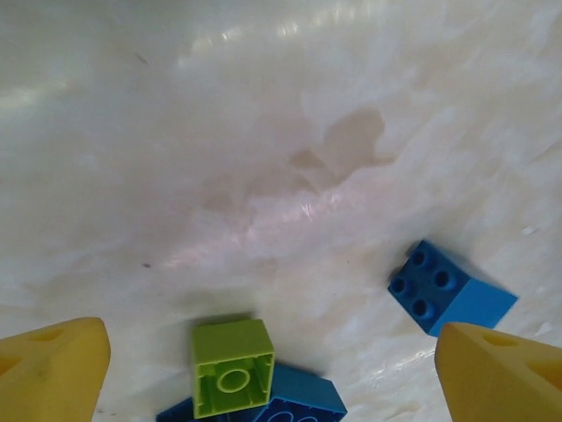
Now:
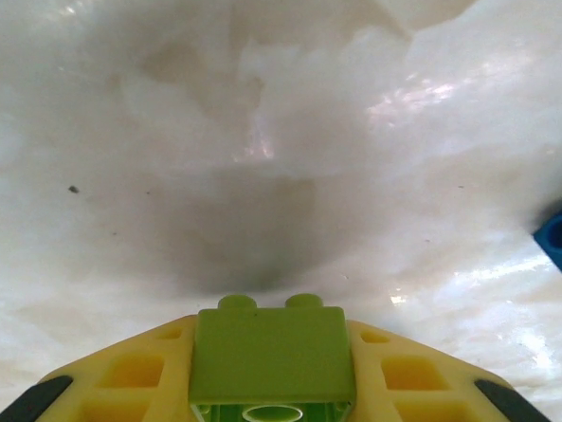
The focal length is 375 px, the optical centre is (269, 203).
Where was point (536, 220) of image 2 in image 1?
[387, 280]
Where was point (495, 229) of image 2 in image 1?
[368, 286]
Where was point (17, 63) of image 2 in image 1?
[146, 200]
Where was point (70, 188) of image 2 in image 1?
[144, 264]
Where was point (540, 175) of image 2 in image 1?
[384, 255]
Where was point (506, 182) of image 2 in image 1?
[369, 259]
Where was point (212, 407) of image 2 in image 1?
on the gripper
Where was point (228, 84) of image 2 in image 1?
[241, 212]
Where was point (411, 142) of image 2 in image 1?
[322, 239]
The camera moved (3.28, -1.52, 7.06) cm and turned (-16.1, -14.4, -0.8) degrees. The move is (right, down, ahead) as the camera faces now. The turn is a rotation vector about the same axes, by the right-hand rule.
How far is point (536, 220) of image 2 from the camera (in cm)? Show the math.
In image 1: (387, 280)
Lens distortion: small
Without the rotation = (387, 280) rotated by (16.1, 14.4, 0.8) degrees = (498, 178)
Parallax in y = 178 - 220 = -42 px
Pixels from centre = 178 - 203 = -25 px
Depth = (focal length * move down - pixels from centre * move ahead) / parallax = (375 * (-1.52) - (-25) * 7.06) / (-42) = (-570 - (-176.5)) / (-42) = -393.5 / (-42) = 9.4 cm
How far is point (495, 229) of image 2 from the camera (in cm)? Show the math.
In image 1: (368, 286)
Lens distortion: small
Without the rotation = (368, 286) rotated by (16.1, 14.4, 0.8) degrees = (475, 184)
Parallax in y = 184 - 229 = -45 px
Pixels from centre = 184 - 203 = -19 px
Depth = (focal length * move down - pixels from centre * move ahead) / parallax = (375 * (-1.52) - (-19) * 7.06) / (-45) = (-570 - (-134.14)) / (-45) = -435.86 / (-45) = 9.7 cm
